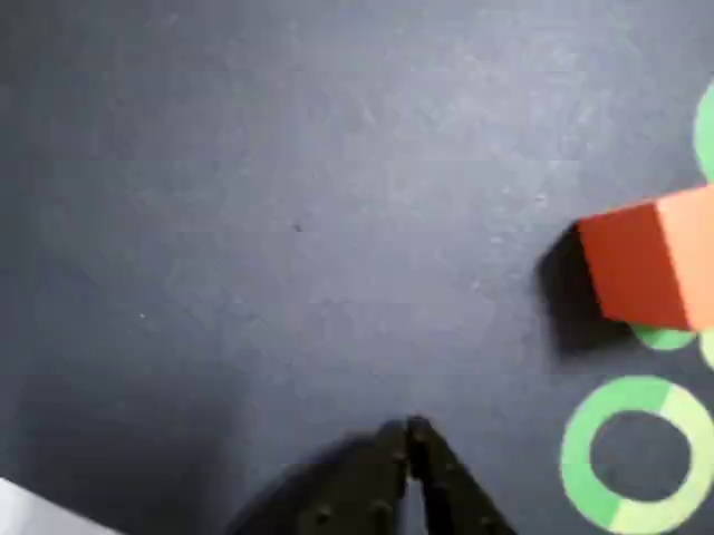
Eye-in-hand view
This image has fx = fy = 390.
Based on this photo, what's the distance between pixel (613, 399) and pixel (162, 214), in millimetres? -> 142
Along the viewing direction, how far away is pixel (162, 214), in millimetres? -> 110
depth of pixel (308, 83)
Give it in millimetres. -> 109
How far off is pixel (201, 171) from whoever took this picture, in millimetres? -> 109
